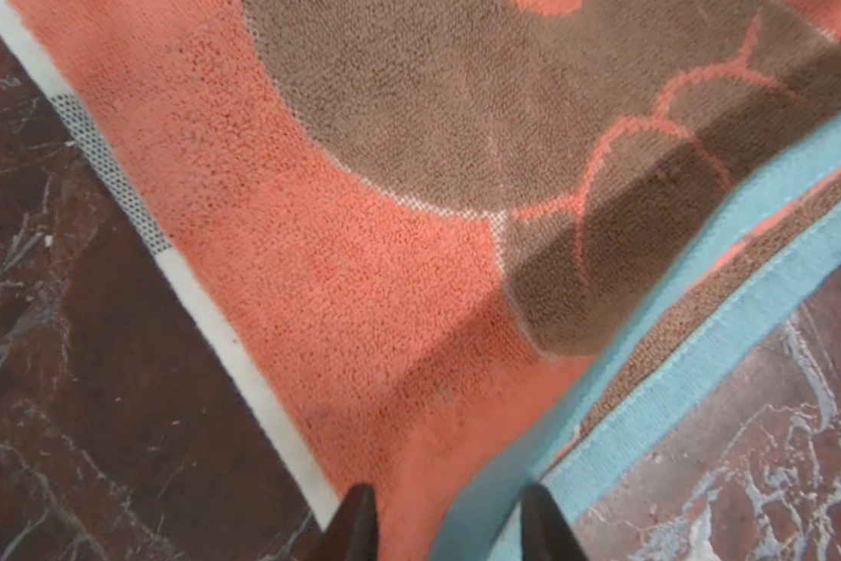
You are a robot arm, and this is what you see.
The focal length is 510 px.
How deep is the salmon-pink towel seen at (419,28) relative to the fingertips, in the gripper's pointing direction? 0.093 m
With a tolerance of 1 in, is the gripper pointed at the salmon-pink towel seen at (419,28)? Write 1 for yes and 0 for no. 0
